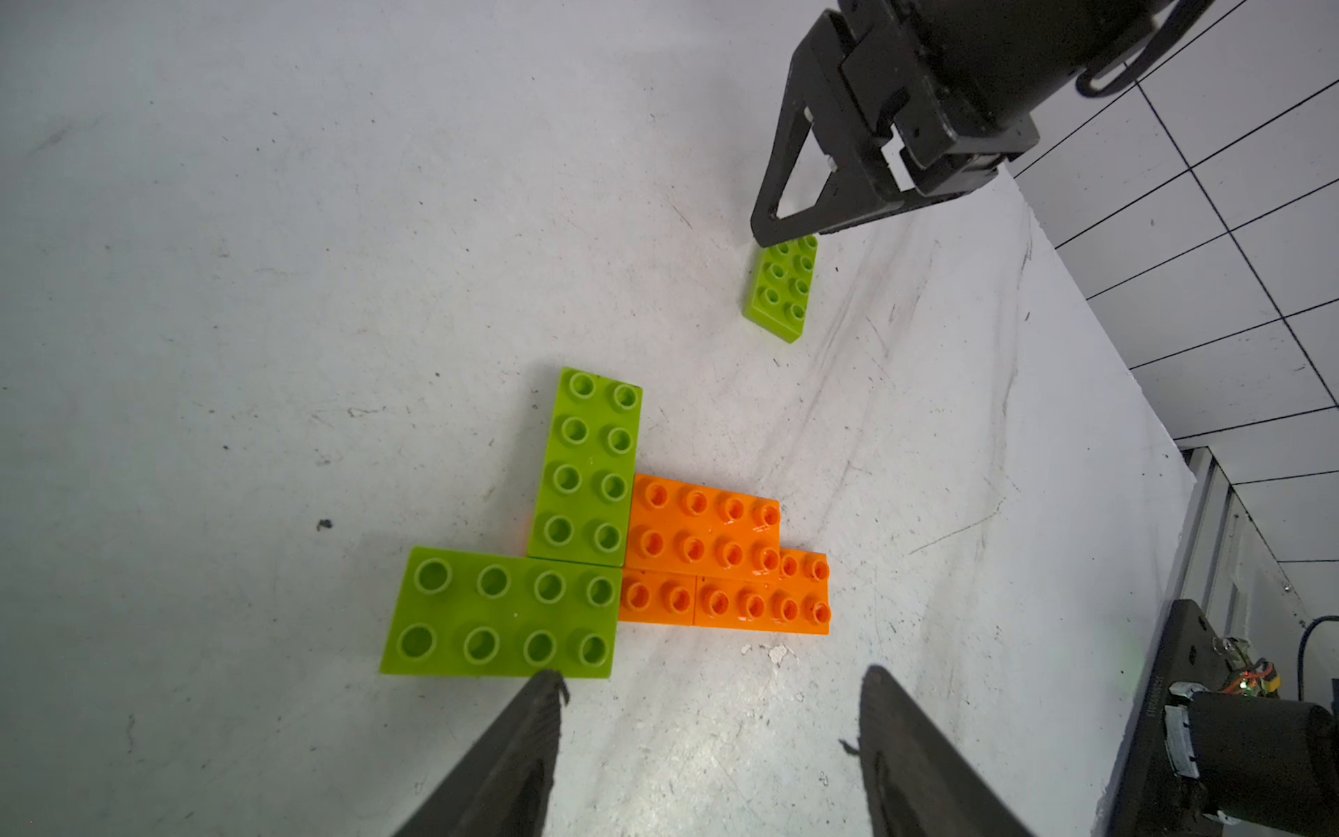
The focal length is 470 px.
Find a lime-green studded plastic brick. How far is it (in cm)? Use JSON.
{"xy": [490, 614], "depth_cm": 13.6}
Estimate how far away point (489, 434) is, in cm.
16.7
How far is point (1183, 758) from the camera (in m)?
0.275
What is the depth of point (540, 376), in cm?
18.2
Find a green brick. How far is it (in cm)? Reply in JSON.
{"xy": [583, 503], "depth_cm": 15.6}
